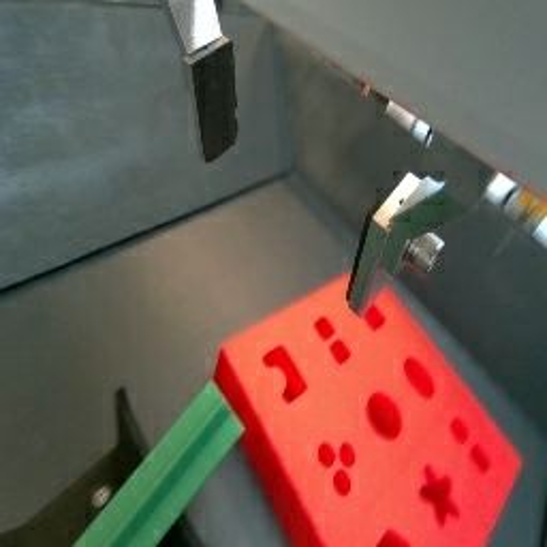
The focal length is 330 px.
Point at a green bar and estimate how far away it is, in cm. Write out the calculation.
Location: (163, 488)
Edges: (143, 464), (188, 501)
Size in pixels = √((188 - 143)² + (501 - 464)²) = 58 px
Real size ≈ 3.4 cm
Distance = focal length · real size / size in pixels = 330 · 3.4 / 58 = 19.3 cm
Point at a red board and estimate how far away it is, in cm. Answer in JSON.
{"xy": [360, 432], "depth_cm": 30.3}
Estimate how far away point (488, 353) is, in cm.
46.4
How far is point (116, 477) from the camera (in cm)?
26.5
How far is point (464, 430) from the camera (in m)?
0.344
